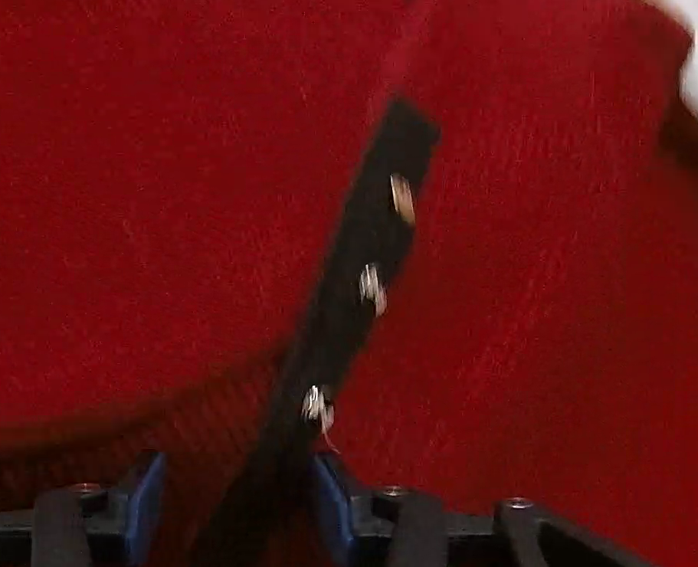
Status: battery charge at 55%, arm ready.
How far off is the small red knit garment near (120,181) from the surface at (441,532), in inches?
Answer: Roughly 6.0 inches
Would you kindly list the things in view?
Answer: Red fabric, dark strip with shiny metallic pieces, gripper fingers
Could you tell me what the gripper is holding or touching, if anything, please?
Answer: The dark strip reaches down between the gripper's fingers, but it isn't clear whether they are gripping it.
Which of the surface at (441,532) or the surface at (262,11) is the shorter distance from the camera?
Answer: The surface at (441,532)
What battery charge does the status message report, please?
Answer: 55%
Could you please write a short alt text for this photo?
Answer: A blurry close-up from a gripper camera shows a dark strip with shiny metallic pieces against red fabric.
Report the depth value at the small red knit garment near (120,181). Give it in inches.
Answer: Roughly 7.2 inches
